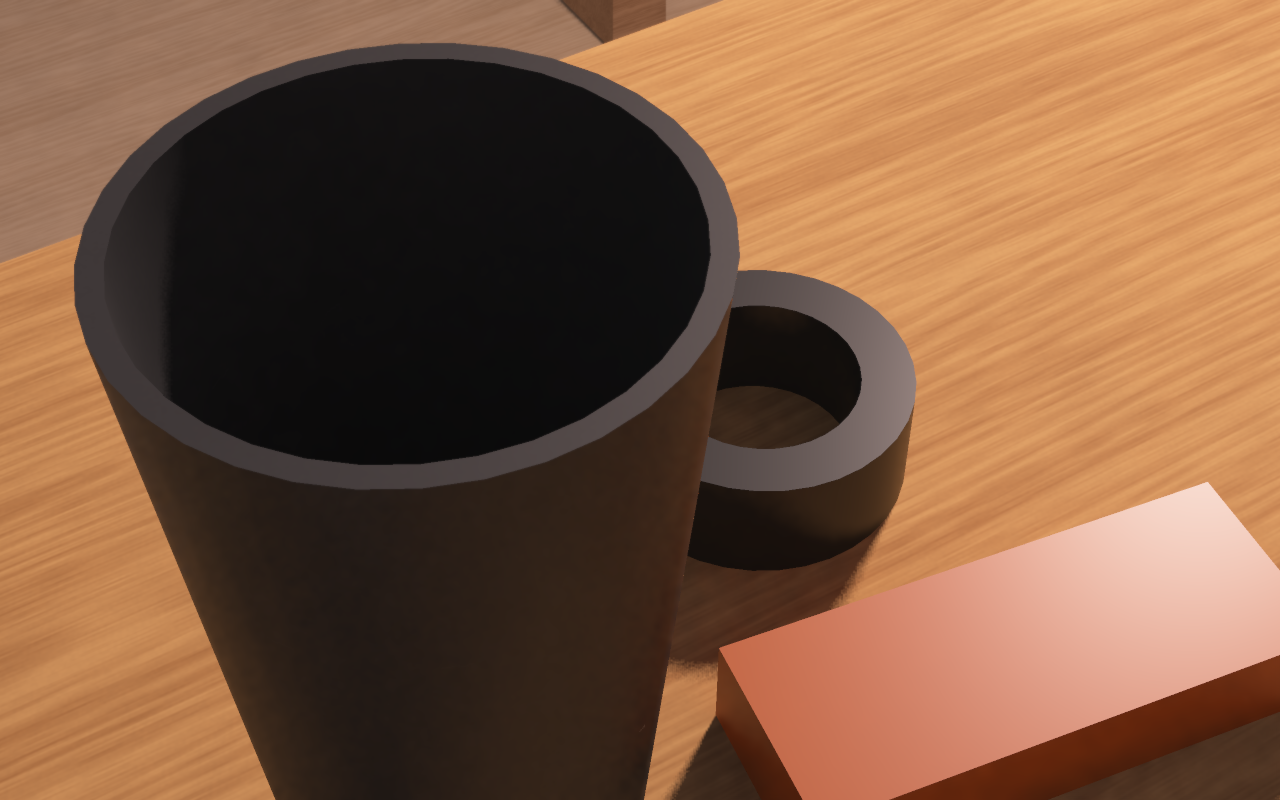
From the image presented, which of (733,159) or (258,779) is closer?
(258,779)

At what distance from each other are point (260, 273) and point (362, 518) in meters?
0.060

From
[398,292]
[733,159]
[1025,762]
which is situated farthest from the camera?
[733,159]

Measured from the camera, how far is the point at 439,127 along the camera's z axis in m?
0.239

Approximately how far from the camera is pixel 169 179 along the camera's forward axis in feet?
0.734

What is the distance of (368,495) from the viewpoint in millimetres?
189

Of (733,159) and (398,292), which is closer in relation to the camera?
(398,292)

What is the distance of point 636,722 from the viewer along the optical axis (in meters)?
0.247

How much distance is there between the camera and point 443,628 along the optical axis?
207mm

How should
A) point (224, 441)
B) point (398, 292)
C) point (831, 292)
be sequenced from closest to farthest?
point (224, 441) → point (398, 292) → point (831, 292)

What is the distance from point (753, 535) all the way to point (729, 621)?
0.014 metres

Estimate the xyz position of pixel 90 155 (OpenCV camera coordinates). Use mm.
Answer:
(-448, -200, 1675)

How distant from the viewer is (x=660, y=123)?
0.225 meters

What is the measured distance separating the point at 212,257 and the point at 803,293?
129 millimetres

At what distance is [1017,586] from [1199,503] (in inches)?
1.33

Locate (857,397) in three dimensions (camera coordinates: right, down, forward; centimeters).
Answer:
(3.5, 0.0, 33.2)

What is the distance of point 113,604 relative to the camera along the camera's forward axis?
318 mm

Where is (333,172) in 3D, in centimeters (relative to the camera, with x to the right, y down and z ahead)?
(-3.6, -2.7, 24.1)

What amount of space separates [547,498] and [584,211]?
55mm

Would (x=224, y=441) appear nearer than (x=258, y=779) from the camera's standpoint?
Yes

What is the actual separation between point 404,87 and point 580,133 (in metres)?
0.021

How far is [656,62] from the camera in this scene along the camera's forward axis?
0.414 metres

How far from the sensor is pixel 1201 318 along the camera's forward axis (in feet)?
1.191
